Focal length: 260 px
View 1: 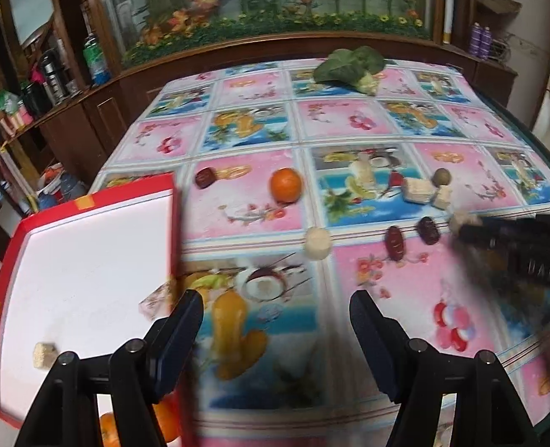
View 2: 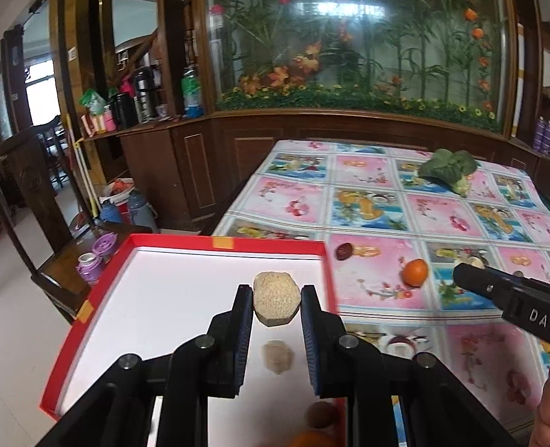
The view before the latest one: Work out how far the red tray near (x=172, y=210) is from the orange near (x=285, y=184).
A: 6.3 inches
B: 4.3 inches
B
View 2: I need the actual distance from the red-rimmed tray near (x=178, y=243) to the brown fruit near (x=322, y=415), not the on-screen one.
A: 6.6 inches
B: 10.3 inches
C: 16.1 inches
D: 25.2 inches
B
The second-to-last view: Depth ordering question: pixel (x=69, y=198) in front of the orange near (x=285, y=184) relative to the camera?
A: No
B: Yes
A
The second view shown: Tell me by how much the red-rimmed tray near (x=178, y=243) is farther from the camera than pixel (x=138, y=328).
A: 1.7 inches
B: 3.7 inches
B
